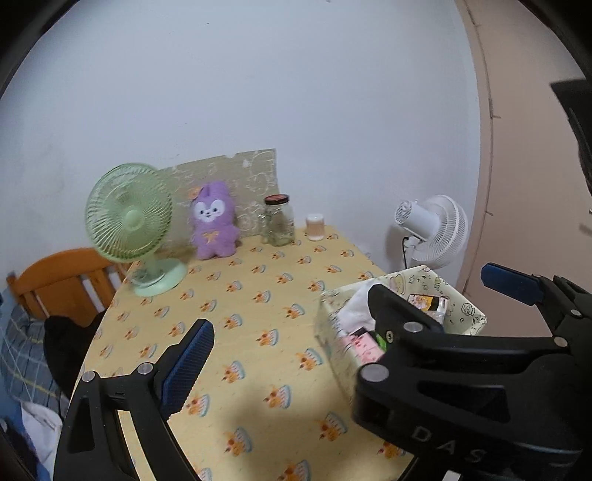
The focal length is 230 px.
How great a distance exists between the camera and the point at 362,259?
57.3 cm

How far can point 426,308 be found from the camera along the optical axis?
0.993 feet

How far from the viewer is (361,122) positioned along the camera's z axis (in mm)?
672

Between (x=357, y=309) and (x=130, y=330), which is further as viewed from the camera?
(x=130, y=330)

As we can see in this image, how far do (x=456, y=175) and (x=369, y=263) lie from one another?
0.803 metres

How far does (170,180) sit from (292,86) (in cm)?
48.3

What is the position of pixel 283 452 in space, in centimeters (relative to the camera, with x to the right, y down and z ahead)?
(-1.8, 23.0, 19.8)

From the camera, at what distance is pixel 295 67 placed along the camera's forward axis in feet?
1.739

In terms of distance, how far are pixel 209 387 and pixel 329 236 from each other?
0.551 m

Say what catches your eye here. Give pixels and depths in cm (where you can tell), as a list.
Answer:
- purple plush toy [214, 222]: 60.4 cm
- yellow patterned table [259, 296]: 47.5 cm
- green desk fan [130, 222]: 36.5 cm
- patterned open box [463, 307]: 26.1 cm
- wooden chair [63, 281]
- folded white cloth [357, 309]: 30.7 cm

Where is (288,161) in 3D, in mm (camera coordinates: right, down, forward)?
(-30, -308, 681)

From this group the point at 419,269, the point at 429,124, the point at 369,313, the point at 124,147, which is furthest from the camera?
the point at 429,124

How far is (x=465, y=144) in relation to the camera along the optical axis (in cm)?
80.7

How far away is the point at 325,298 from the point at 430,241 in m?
0.619

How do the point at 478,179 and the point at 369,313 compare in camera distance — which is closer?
the point at 369,313

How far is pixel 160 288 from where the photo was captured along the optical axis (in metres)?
0.502

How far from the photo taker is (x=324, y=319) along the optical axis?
11.76 inches

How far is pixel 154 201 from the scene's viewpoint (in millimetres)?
409
